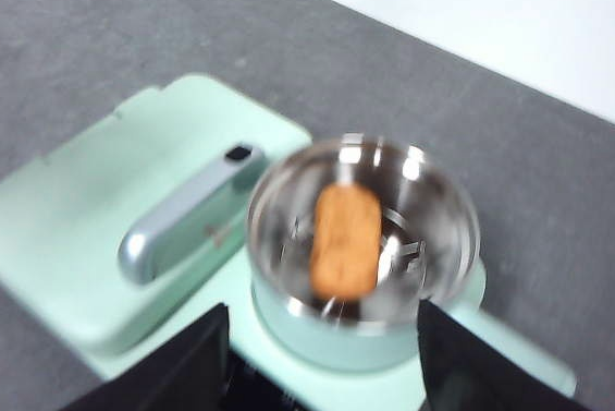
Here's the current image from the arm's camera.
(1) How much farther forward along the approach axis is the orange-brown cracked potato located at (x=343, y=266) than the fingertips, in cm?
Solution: Approx. 17.3 cm.
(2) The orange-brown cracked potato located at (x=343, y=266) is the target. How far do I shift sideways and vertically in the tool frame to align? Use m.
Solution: It's 0.013 m to the right and 0.081 m down.
